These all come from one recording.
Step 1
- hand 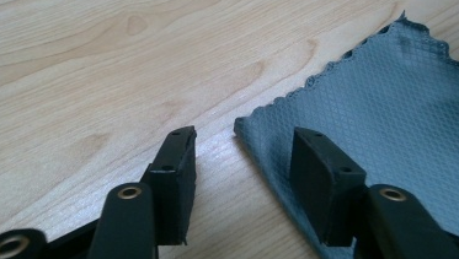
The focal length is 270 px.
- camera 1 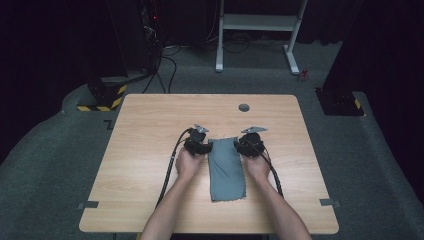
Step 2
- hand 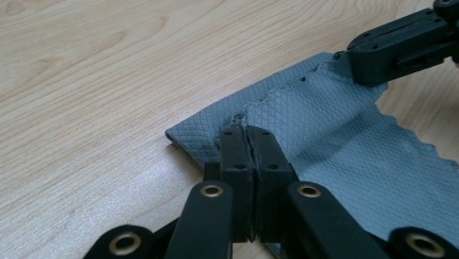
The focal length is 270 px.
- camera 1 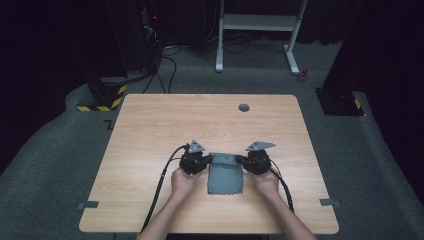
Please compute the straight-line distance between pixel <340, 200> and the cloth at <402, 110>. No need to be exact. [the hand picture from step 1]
3 in
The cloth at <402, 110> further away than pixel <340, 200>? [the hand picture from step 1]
yes
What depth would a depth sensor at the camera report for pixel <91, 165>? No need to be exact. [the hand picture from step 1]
4 in
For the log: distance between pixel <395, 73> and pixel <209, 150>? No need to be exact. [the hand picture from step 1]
4 in
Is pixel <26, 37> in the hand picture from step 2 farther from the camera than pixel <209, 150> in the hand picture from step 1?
yes
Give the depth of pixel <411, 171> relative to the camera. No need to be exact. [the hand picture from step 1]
5 in
